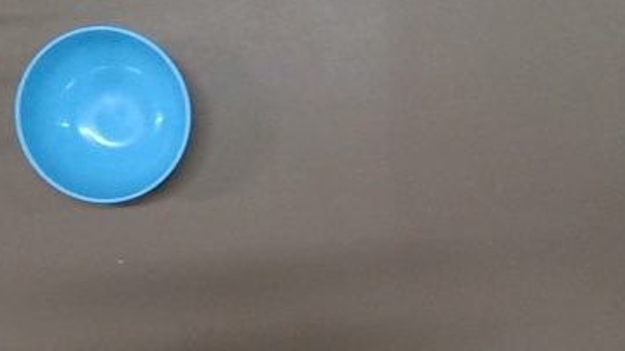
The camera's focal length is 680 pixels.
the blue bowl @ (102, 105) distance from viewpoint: 55.3 centimeters
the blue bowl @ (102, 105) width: 13.5 centimeters
